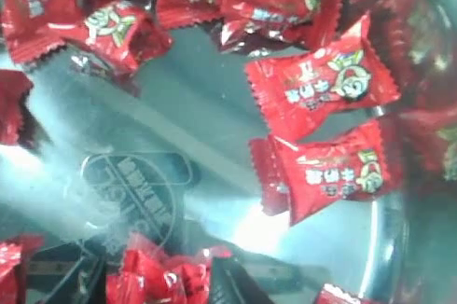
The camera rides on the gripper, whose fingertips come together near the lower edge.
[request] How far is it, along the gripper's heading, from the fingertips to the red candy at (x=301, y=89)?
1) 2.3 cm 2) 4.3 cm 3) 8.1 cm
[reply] 2)
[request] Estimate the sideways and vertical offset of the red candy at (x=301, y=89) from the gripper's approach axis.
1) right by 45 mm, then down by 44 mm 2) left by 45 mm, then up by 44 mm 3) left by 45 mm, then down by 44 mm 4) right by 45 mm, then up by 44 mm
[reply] 4)
